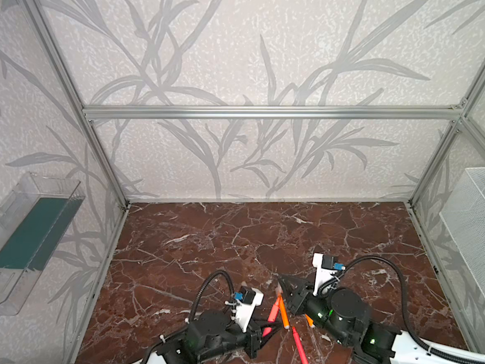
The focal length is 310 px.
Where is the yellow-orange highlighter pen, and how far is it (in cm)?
(285, 321), 90.7 cm
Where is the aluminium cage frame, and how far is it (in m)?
(121, 195), 1.226 m
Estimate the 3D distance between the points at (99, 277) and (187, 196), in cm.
45.0
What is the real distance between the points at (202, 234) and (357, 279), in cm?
56.7
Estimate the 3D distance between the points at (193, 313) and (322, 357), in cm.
45.2
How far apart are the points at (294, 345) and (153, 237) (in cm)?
63.0
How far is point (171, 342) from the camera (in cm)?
61.9
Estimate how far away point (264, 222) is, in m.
1.173
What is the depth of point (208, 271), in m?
1.041
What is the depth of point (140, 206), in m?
1.229
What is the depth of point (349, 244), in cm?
110.0
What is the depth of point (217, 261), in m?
1.057
